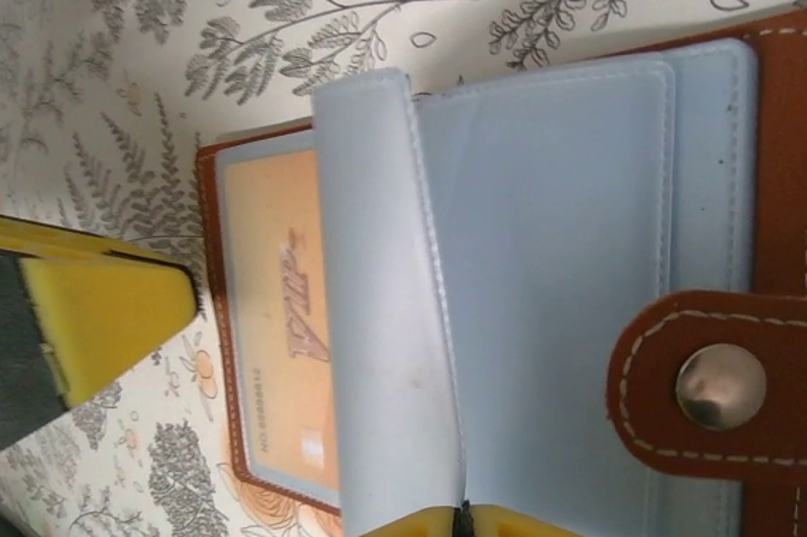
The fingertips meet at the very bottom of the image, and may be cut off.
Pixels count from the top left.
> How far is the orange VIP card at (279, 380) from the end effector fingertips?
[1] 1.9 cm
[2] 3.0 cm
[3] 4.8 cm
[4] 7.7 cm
4
